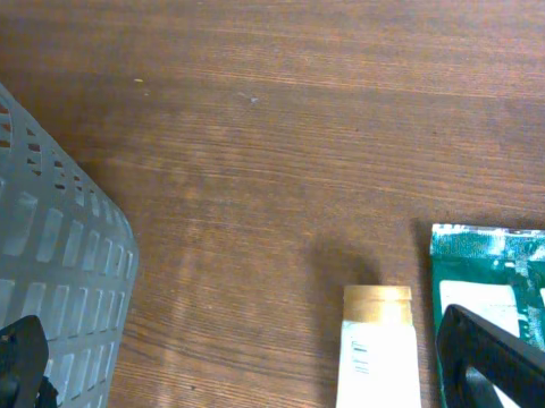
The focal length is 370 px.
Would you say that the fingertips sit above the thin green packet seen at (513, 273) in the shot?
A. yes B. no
B
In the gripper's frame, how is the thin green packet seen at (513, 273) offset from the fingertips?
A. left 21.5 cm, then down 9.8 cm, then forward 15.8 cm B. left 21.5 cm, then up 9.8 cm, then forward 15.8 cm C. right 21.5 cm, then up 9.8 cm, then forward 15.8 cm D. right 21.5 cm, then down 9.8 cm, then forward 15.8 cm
D
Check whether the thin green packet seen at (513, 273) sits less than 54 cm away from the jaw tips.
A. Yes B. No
A
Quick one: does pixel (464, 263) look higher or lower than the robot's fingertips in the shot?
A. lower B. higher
B
